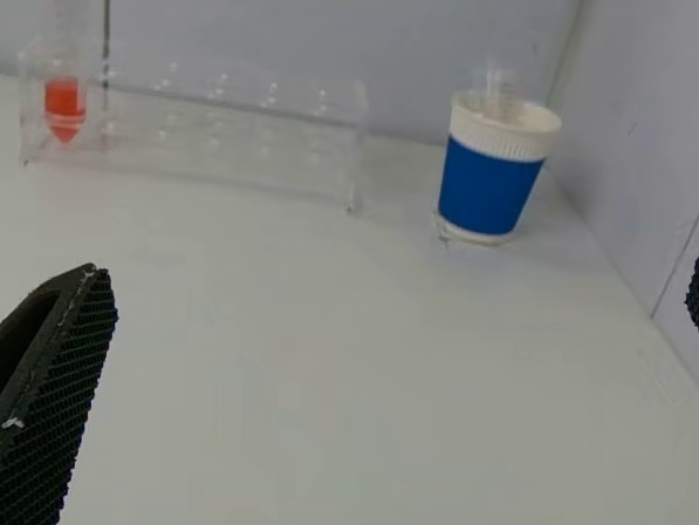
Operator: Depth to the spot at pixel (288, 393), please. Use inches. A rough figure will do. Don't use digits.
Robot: Fourteen inches
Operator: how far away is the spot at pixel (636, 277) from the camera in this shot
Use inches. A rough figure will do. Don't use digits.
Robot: Twenty-one inches
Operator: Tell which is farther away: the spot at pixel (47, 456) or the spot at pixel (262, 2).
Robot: The spot at pixel (262, 2)
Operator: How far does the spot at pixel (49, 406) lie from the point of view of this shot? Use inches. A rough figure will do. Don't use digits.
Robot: Four inches
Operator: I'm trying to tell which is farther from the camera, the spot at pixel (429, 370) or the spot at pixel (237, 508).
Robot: The spot at pixel (429, 370)
